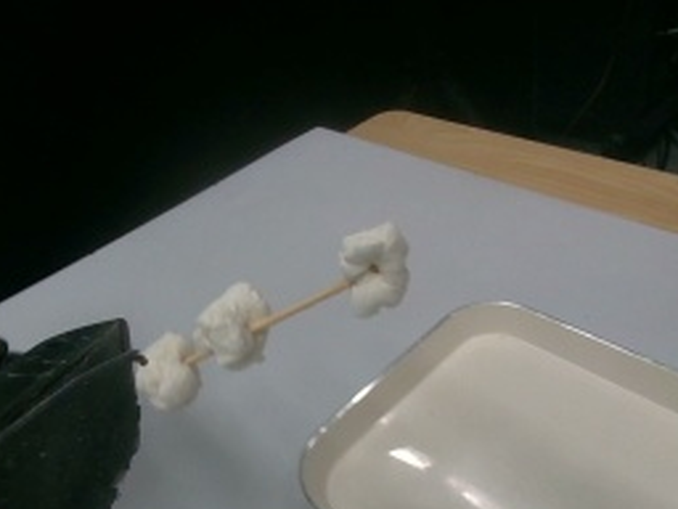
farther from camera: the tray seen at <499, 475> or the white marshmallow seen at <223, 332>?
The tray
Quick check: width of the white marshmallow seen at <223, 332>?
2.0 centimetres
